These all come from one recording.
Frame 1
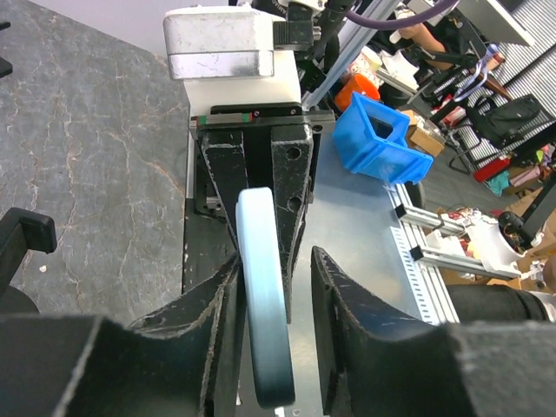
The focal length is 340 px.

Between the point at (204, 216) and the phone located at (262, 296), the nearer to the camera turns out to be the phone located at (262, 296).
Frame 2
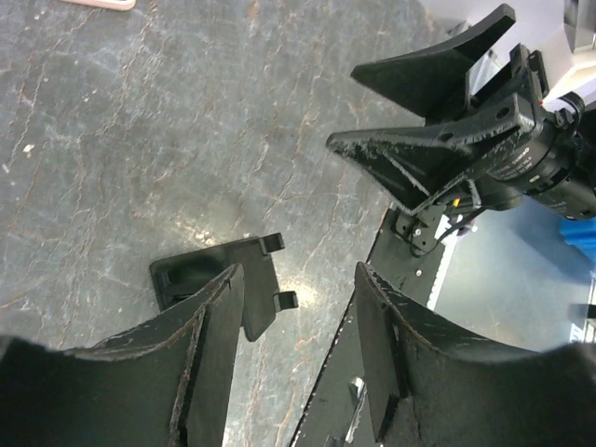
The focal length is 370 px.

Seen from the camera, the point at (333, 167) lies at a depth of 45 centimeters.
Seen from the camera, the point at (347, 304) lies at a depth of 44 centimeters.
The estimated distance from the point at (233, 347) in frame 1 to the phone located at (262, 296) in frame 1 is 2 centimeters.
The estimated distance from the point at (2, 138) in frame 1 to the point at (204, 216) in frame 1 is 26 centimeters.
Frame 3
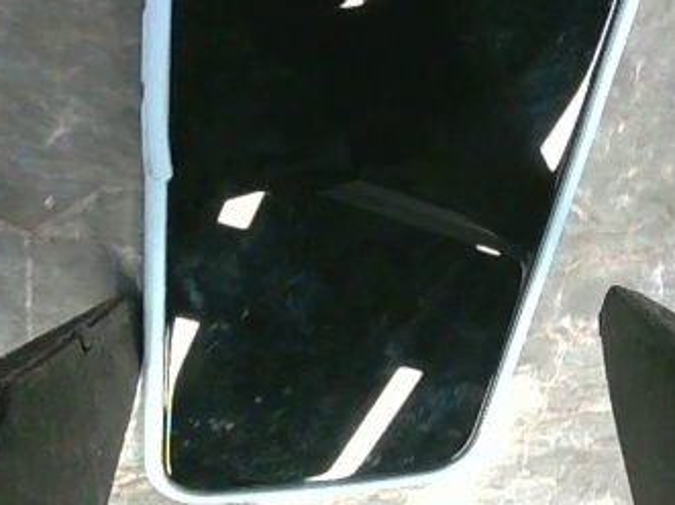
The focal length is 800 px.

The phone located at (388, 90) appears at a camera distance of 13 centimeters.
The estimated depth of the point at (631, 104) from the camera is 15 centimeters.
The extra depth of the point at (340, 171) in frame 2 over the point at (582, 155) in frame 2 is 21 centimeters.
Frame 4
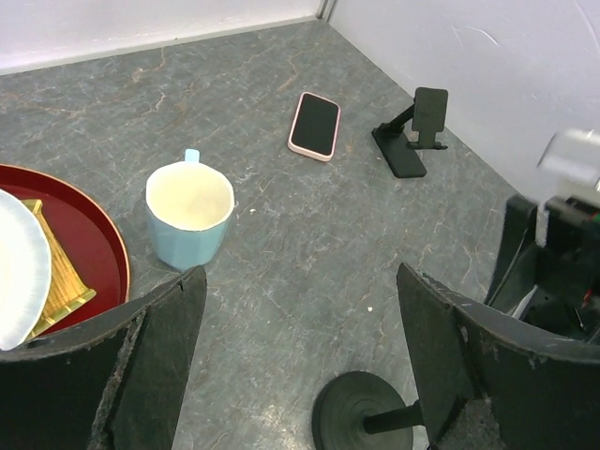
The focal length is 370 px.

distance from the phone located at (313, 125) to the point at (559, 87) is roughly 45 centimeters
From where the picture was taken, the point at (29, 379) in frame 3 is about 11 centimeters away.
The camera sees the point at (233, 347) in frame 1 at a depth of 9 centimeters.
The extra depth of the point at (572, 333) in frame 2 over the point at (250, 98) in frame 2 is 25 centimeters.
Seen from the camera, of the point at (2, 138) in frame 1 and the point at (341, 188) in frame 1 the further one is the point at (341, 188) in frame 1.
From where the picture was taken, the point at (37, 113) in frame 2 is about 31 centimeters away.
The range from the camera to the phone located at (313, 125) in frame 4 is 62 centimeters.
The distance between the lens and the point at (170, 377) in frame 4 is 11 centimeters.
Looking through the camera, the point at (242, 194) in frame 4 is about 51 centimeters away.
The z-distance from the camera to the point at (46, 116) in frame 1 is 46 centimeters.
